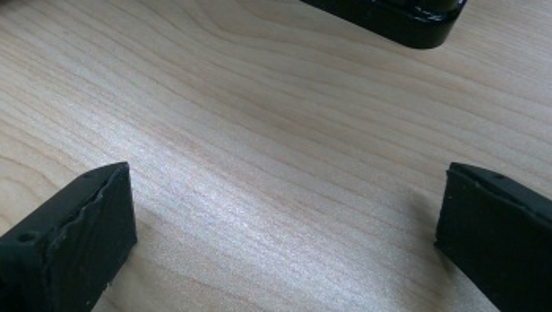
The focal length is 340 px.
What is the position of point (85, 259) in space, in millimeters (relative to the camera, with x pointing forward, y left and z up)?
(62, 36, -19)

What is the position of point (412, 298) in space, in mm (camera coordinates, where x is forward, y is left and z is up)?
(92, -36, -38)

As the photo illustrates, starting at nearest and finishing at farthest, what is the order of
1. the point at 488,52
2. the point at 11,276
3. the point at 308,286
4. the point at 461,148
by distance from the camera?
the point at 11,276
the point at 308,286
the point at 461,148
the point at 488,52

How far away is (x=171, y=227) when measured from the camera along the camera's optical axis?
0.321 feet

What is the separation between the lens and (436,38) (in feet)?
0.431

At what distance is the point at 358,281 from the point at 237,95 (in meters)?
0.071

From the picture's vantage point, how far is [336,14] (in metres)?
0.141

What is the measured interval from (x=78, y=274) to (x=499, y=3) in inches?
7.07

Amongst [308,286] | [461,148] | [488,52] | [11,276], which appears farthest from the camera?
[488,52]

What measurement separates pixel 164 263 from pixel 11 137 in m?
0.070

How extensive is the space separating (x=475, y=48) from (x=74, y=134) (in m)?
0.151

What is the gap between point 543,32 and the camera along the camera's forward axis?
0.142m

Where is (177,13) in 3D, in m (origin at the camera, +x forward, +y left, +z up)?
(0.139, 0.041, 0.059)

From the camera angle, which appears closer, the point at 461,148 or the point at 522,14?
the point at 461,148

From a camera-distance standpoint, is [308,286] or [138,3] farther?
[138,3]

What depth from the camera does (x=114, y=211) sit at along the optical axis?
0.073 metres

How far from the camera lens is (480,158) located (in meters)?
0.113

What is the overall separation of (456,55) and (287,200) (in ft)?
0.291

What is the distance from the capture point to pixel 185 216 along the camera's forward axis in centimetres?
10.0

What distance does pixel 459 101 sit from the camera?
12.4 centimetres

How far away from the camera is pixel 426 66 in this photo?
13.1cm

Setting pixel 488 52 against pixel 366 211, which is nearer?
pixel 366 211
